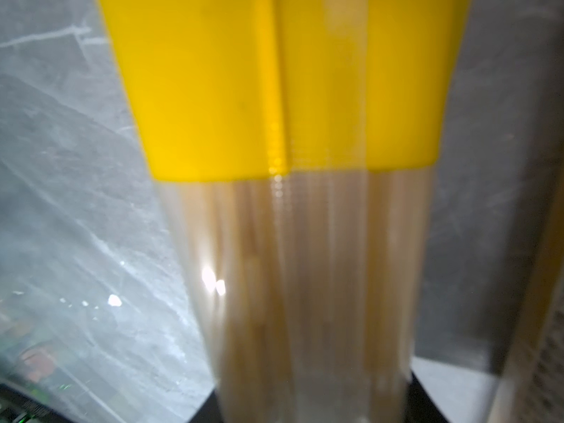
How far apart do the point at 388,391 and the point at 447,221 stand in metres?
0.047

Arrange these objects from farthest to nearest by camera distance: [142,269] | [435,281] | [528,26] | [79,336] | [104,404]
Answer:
[104,404] → [79,336] → [142,269] → [435,281] → [528,26]

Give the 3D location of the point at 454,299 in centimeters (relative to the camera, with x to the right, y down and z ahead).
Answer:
(5.8, 2.8, 7.3)

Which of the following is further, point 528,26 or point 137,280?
point 137,280

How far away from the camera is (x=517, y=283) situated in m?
0.063

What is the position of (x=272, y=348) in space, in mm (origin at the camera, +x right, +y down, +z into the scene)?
(-2, 32, 62)

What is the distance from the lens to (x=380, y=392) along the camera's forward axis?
6.4cm

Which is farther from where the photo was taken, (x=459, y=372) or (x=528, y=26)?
(x=459, y=372)

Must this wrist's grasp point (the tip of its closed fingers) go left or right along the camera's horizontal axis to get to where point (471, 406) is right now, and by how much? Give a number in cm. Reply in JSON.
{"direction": "right", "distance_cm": 6.2}

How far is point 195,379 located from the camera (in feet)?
0.554

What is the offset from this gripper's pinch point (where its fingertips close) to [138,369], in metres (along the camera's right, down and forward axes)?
(-0.118, 0.062, 0.103)

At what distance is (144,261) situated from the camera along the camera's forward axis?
0.140 m

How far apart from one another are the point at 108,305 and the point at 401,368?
0.184 m

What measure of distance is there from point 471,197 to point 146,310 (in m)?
0.177

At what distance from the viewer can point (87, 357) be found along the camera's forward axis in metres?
0.228

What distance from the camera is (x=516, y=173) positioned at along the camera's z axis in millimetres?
54

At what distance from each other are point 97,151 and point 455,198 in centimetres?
14.7

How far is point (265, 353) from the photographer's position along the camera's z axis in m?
0.062

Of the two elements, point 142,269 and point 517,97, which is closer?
point 517,97

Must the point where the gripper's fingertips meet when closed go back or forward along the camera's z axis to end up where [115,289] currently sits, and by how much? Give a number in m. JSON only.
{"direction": "forward", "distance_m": 0.070}

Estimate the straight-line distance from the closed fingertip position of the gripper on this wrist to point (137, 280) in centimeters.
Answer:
11.0

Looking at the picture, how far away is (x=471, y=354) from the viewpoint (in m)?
0.078

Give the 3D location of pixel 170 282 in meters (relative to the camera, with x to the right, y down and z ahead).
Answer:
(-0.058, 0.035, 0.138)

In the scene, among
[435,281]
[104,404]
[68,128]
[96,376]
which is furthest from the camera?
[104,404]

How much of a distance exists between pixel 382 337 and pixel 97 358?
249 millimetres

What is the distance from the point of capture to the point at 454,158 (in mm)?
59

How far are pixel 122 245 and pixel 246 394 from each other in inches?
4.42
